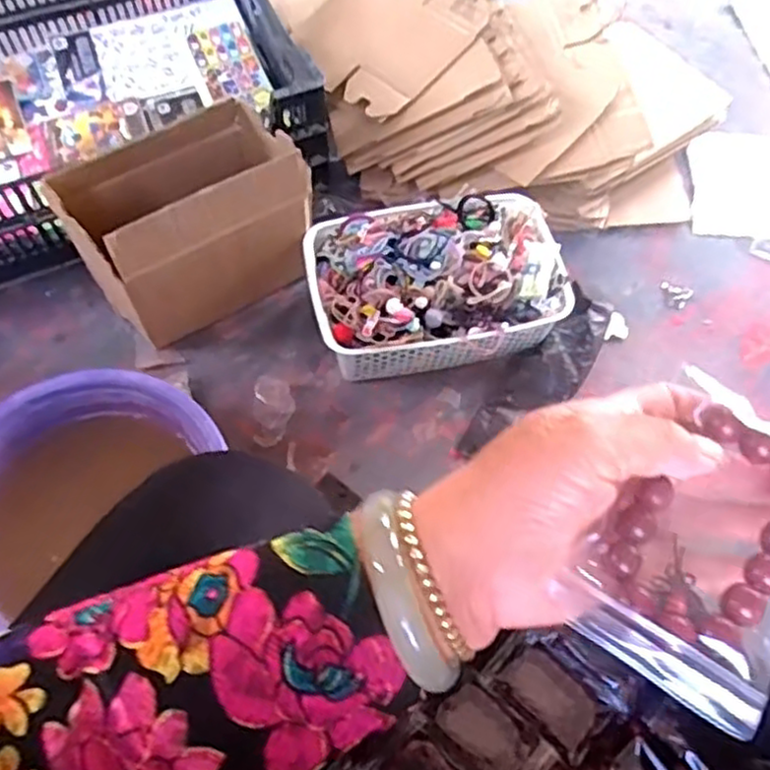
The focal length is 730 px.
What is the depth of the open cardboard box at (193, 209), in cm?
84.9
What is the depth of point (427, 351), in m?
0.824
